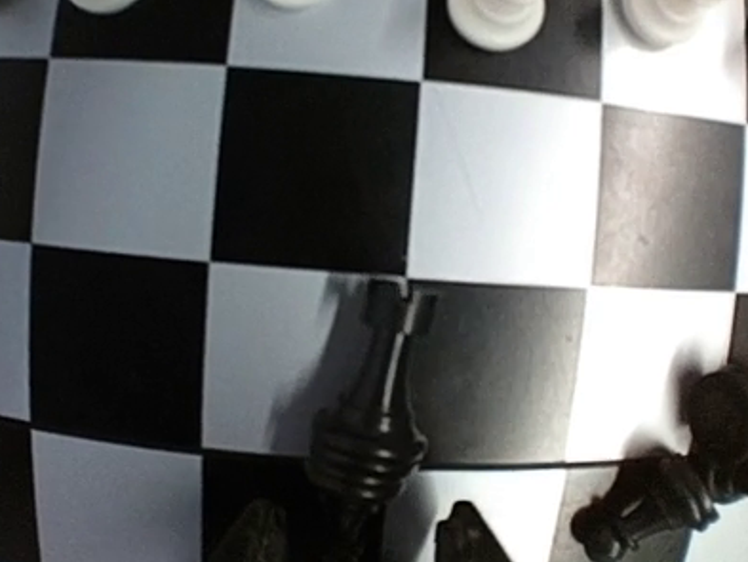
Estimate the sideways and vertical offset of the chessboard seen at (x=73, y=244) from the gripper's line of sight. Left by 5 cm, up by 4 cm
